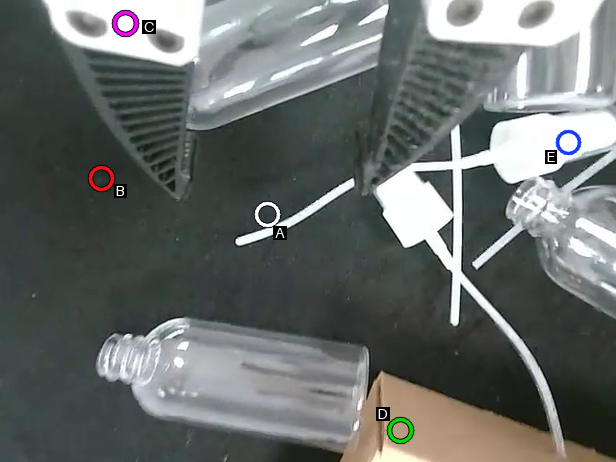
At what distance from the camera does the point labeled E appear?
5.8 inches

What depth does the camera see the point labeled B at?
7.8 inches

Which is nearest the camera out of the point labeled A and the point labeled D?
The point labeled D

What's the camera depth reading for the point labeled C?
2.9 inches

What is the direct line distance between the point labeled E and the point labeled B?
7.4 inches

